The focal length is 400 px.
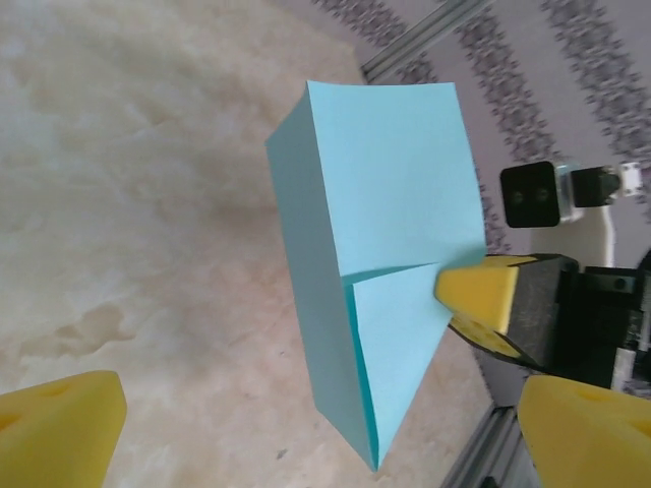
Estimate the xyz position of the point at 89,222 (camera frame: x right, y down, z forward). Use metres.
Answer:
(-0.157, -0.017, 0.271)

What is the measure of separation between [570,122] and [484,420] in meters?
0.511

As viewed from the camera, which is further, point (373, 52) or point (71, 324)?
point (373, 52)

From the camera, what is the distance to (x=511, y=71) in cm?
70.2

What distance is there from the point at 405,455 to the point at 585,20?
2.324ft

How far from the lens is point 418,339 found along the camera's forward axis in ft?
0.624

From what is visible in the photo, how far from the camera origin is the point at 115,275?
0.272 m

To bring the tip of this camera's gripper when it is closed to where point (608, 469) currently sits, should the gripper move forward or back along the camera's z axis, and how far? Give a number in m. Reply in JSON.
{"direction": "back", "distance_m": 0.026}

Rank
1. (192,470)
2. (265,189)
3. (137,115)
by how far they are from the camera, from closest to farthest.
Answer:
(192,470), (137,115), (265,189)

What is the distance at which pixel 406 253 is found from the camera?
7.57 inches

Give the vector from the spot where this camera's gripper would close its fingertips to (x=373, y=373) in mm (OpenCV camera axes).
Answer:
(23, 21, 82)

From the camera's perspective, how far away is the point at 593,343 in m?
0.197

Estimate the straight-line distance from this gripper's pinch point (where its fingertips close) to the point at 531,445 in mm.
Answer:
49

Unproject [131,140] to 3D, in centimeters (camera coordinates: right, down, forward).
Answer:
(-15.1, -8.6, 32.0)

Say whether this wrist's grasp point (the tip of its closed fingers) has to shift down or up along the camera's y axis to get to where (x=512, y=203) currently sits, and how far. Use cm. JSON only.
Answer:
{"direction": "up", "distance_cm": 6.1}

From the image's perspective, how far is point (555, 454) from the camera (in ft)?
0.269

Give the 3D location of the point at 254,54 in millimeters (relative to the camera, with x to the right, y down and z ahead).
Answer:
(-82, -247, 508)

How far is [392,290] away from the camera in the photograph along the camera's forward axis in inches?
7.23

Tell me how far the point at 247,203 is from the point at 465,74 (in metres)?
0.566

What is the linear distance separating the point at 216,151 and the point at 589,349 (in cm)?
33.6

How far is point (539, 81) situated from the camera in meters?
0.680

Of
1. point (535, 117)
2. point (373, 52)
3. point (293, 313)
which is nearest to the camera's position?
point (293, 313)

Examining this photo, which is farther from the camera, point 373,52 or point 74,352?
point 373,52

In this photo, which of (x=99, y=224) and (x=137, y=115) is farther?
(x=137, y=115)

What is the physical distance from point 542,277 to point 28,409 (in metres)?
0.212

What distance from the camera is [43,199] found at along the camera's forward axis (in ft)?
0.831

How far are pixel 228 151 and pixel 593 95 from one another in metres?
0.603
